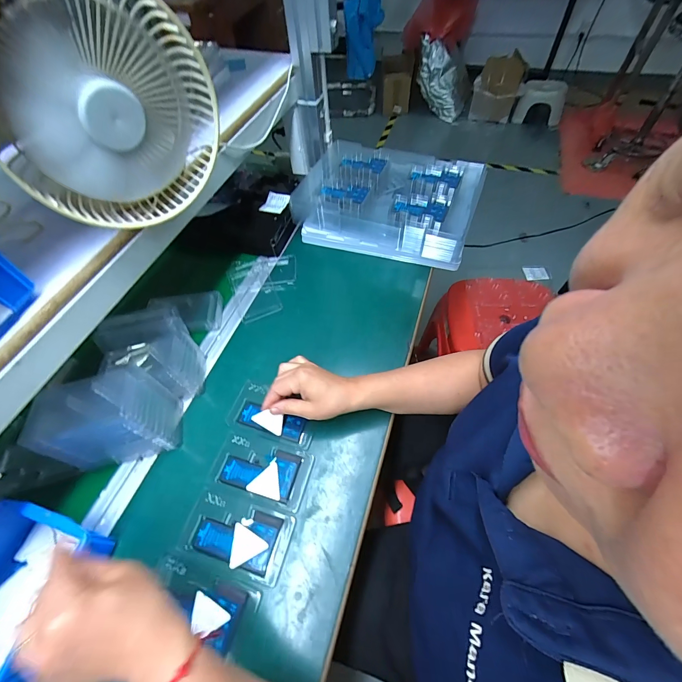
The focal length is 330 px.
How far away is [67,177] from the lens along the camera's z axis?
11.94 inches

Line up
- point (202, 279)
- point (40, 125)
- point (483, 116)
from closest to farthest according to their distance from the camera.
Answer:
1. point (40, 125)
2. point (202, 279)
3. point (483, 116)

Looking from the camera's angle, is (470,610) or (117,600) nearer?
(470,610)

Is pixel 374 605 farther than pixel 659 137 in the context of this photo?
No

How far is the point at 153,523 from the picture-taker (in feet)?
1.341

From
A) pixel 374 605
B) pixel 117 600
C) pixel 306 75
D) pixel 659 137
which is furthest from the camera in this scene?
pixel 659 137

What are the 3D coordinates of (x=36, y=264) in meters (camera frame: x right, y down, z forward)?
(-0.344, -0.086, 0.369)

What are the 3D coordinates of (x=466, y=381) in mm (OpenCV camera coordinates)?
(170, 56, 444)

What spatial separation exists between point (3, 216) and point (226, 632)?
21.18 inches

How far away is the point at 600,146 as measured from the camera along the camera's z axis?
68.19 inches

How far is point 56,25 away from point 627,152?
2.288 m

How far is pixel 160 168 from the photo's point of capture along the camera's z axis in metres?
0.372

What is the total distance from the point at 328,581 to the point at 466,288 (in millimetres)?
774

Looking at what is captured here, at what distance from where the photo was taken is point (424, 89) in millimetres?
2038

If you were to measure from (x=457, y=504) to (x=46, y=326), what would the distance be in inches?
16.51

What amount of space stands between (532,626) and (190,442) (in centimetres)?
43.8

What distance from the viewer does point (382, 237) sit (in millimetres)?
612

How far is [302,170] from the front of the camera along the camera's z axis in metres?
0.767

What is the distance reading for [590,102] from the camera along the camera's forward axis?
186.3 cm

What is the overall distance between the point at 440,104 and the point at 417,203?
196.4 cm

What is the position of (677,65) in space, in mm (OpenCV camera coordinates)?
(1579, -1294, 1537)

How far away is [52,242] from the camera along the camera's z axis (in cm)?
37.7

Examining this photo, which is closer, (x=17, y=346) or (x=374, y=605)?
(x=17, y=346)
